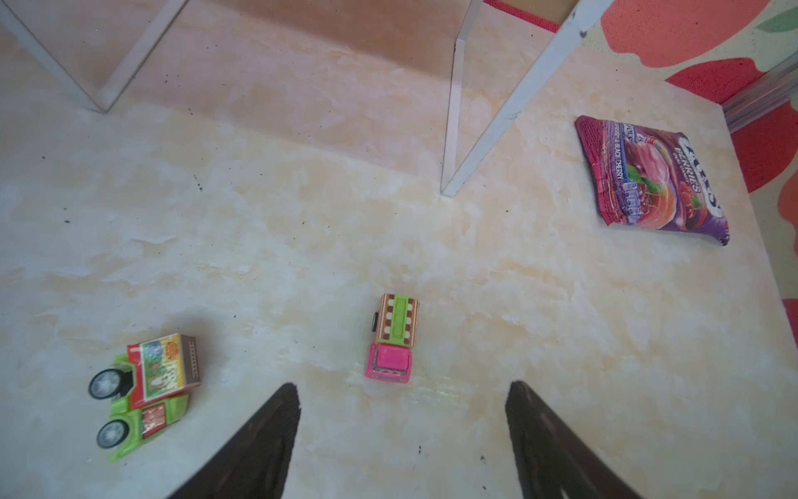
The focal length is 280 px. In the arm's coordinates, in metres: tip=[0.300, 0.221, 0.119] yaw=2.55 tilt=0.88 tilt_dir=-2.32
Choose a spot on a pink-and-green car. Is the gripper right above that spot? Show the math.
Pink-and-green car: pixel (145, 383)
Where the gripper would land: (371, 380)
Gap right in the picture ~ -0.120 m
Gap up in the picture ~ 0.001 m
Picture right, in the arm's axes = (cos(yaw), sin(yaw)) = (cos(2.55), sin(2.55)) = (-0.830, 0.558)
Picture up, in the arm's axes = (-sin(yaw), cos(yaw)) = (-0.558, -0.830)
Move = gap right * picture right + gap up * picture up = -0.120 * (-0.830, 0.558) + 0.001 * (-0.558, -0.830) = (0.099, -0.068) m
Target = tip + move = (0.300, 0.221) + (0.099, -0.068) = (0.399, 0.153) m
Distance to move = sqrt(0.099**2 + (-0.068)**2) = 0.120 m
Lined up (within 0.02 m)? 0.120 >= 0.02, so no
